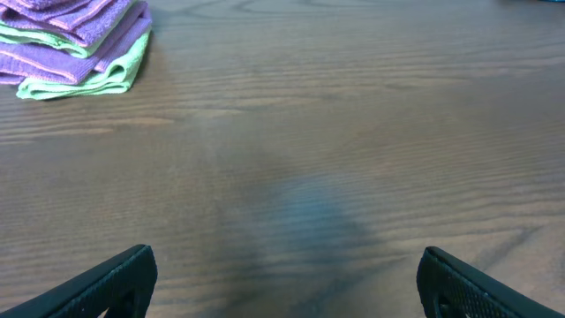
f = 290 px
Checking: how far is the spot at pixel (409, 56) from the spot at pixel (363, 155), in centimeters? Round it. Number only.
19
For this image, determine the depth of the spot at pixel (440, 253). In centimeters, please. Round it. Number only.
9
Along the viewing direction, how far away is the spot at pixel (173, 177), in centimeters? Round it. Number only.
26
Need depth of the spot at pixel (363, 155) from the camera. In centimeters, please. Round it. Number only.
27
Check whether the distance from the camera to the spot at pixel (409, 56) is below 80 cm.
yep
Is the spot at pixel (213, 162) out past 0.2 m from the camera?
yep
